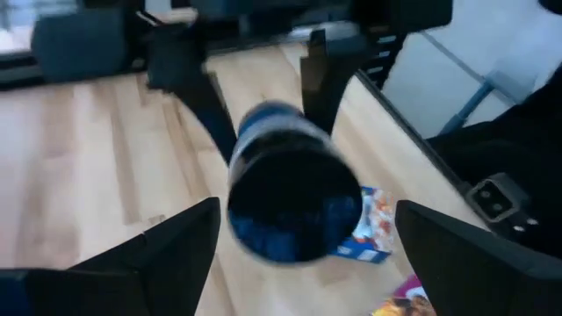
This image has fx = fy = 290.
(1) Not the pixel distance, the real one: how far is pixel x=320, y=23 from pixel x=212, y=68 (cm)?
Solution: 38.9
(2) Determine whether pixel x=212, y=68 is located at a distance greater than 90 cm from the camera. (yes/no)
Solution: No
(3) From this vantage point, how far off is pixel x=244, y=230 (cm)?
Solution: 8.8
